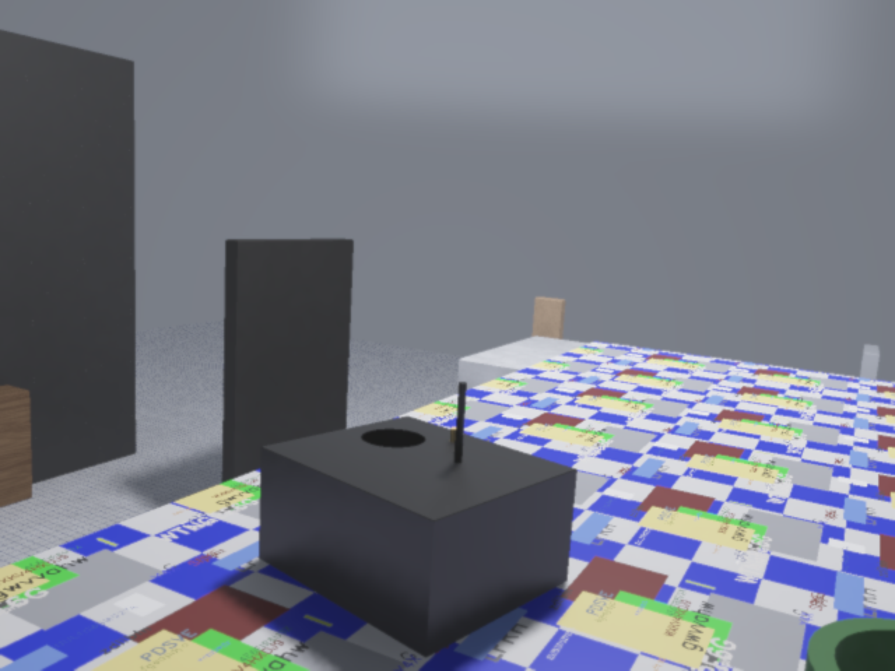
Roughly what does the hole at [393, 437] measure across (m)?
0.040
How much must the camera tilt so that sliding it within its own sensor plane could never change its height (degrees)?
81
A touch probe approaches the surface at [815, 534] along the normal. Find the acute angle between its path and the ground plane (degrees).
90
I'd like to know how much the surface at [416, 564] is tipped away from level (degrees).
90
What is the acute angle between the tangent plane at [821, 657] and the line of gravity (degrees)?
90
